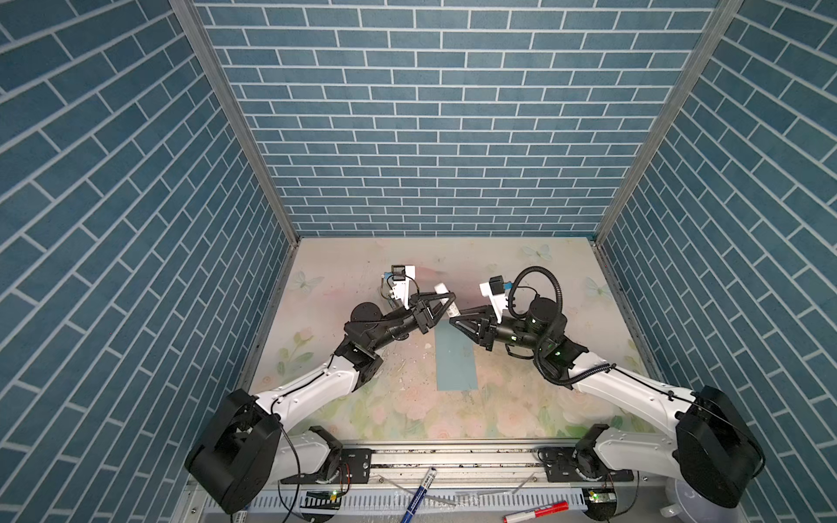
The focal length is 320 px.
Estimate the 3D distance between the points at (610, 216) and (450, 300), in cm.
82.7
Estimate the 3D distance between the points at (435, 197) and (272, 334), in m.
0.69
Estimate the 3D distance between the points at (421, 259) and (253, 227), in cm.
55.6
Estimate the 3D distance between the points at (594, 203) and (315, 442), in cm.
112.4
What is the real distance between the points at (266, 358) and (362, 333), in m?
0.53
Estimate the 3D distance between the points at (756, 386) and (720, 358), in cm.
9.1
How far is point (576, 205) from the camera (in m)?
1.18
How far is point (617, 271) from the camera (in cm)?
118.8
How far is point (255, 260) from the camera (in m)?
1.02
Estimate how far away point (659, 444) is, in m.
0.52
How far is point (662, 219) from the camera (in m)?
0.94
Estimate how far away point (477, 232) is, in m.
1.27
